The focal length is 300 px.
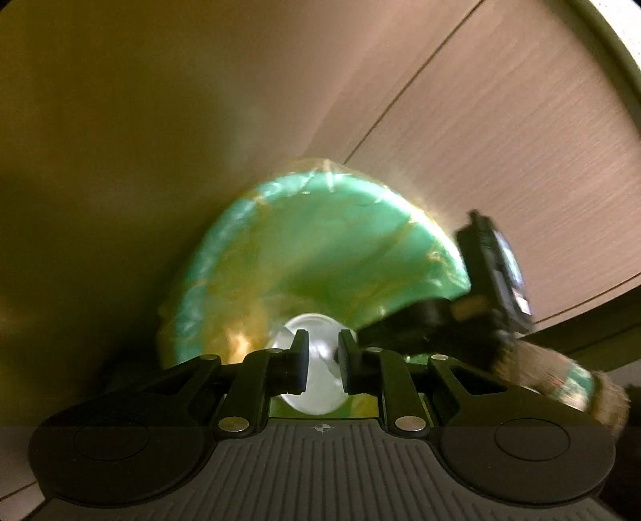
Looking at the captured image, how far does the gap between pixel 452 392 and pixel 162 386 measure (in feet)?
0.262

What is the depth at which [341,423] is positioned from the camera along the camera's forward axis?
0.199 feet

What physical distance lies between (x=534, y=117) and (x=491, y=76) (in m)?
0.054

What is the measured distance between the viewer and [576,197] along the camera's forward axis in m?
0.219

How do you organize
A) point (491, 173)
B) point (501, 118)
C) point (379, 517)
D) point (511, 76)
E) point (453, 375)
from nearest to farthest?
point (379, 517)
point (453, 375)
point (511, 76)
point (501, 118)
point (491, 173)

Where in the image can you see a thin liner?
(321,249)

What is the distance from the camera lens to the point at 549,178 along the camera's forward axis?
225 millimetres

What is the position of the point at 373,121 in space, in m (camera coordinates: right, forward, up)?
(0.050, 0.271, 0.142)

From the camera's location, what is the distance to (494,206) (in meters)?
0.281

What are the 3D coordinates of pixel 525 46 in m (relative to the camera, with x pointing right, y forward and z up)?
(0.166, 0.154, 0.180)

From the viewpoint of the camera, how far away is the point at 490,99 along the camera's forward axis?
0.679ft

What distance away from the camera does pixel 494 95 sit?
20.2 centimetres

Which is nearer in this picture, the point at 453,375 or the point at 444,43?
the point at 453,375

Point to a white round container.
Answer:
[317, 385]

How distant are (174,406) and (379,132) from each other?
0.955 ft

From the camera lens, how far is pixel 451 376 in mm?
77

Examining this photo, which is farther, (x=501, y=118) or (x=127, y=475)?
(x=501, y=118)

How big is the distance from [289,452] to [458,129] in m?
0.287

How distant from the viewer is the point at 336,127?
0.287m
